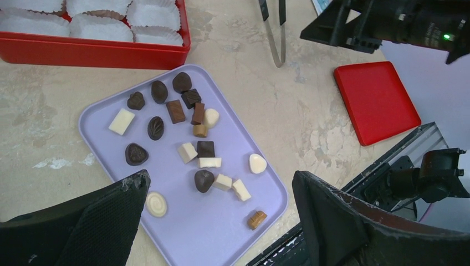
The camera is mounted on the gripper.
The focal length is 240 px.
### How much further along its pointing direction must the tool tip go to reach the level of the chocolate near (156, 127) (centimetres)? Digits only.
16.7

### How far does the lilac tray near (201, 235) lie from the point of view of this shot (centimetres)? Digits only.
35.4

### Which direction and how far sideways to align the fingertips with the lilac tray (centimetres)? Digits only. Positive means left.
4.8

### How far away along the pointing direction is the red box near (31, 49) from the gripper fingertips (centimetres)? Digits only.
20.2

